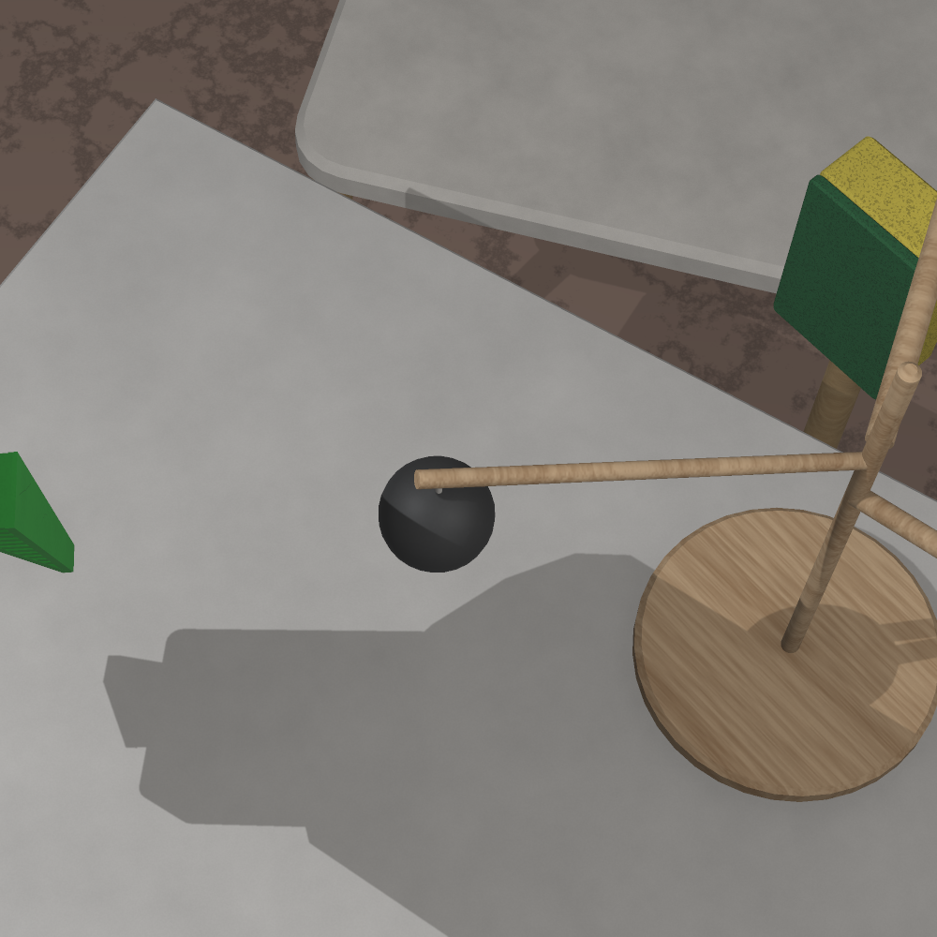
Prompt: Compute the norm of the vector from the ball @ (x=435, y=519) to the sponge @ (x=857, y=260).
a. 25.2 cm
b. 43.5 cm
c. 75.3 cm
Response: a. 25.2 cm

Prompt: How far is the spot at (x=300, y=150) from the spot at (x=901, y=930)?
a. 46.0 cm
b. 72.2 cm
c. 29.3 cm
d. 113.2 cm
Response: b. 72.2 cm

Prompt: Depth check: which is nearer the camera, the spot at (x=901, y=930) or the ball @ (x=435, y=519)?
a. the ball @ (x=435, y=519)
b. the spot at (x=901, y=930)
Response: a. the ball @ (x=435, y=519)

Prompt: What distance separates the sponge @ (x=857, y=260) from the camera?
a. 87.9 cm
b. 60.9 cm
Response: a. 87.9 cm

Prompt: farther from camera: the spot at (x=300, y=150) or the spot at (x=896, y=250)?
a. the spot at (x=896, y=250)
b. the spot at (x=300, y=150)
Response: b. the spot at (x=300, y=150)

